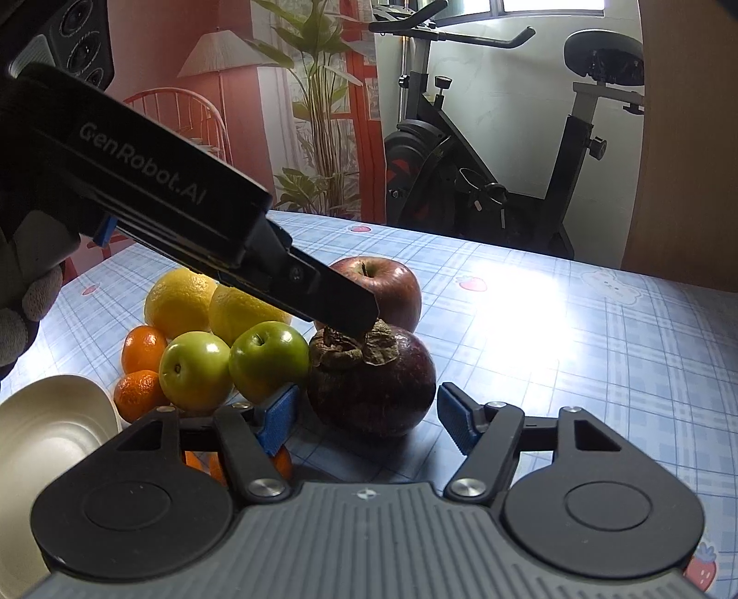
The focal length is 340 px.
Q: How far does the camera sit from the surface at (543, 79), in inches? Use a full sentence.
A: From the lens, the surface at (543, 79) is about 33 inches away.
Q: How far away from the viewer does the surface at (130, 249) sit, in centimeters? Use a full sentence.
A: The surface at (130, 249) lies at roughly 47 centimeters from the camera.
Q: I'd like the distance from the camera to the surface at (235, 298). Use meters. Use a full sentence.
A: From where the picture was taken, the surface at (235, 298) is about 0.20 meters away.
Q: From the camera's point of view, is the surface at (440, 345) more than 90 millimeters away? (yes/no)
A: yes
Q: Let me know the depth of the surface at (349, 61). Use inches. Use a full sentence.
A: The surface at (349, 61) sits 35 inches from the camera.
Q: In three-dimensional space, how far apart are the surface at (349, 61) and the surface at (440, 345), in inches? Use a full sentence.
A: The Euclidean distance from the surface at (349, 61) to the surface at (440, 345) measures 40 inches.
